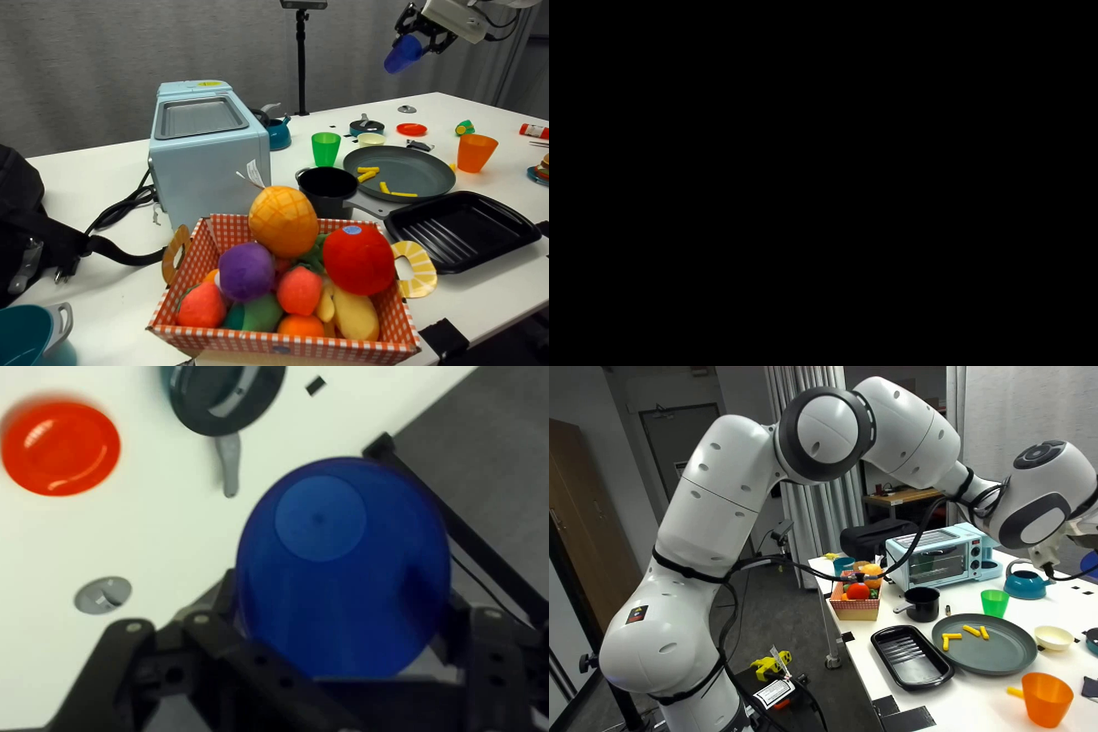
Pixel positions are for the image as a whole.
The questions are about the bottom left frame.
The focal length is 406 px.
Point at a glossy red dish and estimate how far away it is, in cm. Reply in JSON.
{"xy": [60, 450], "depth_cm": 34.7}
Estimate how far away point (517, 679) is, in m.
0.086
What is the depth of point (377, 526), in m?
0.159
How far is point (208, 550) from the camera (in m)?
0.571
